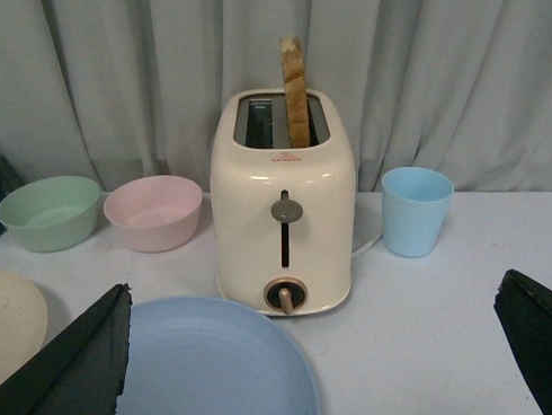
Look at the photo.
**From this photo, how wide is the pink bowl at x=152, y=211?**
roughly 11.3 cm

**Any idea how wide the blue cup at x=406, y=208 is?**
roughly 6.6 cm

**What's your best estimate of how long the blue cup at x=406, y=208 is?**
roughly 10.2 cm

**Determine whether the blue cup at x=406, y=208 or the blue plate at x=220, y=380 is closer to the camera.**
the blue plate

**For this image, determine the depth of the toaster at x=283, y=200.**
roughly 35.7 cm

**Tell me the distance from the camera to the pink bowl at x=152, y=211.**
roughly 59.5 cm

